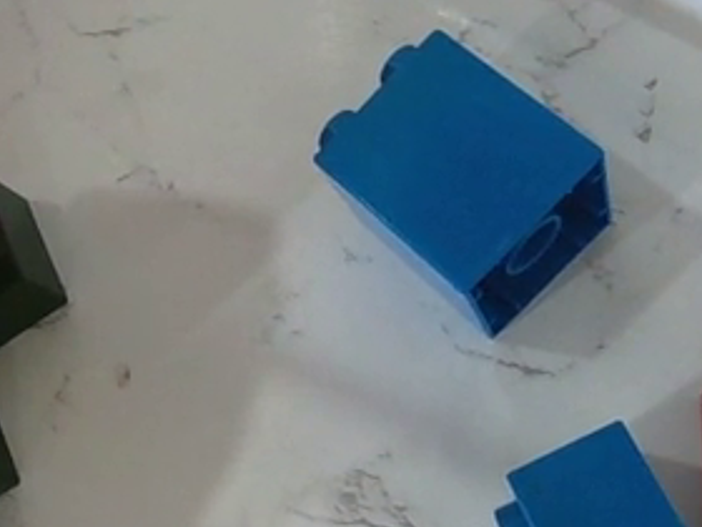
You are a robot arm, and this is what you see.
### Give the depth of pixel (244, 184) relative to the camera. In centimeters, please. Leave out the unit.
21.9

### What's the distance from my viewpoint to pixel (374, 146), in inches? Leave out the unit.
7.0

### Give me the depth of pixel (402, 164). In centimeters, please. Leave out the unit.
17.4

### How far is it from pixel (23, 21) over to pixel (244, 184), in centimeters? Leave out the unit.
8.3

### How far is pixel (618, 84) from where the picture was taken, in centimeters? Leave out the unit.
20.2

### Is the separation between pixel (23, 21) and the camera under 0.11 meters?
nope

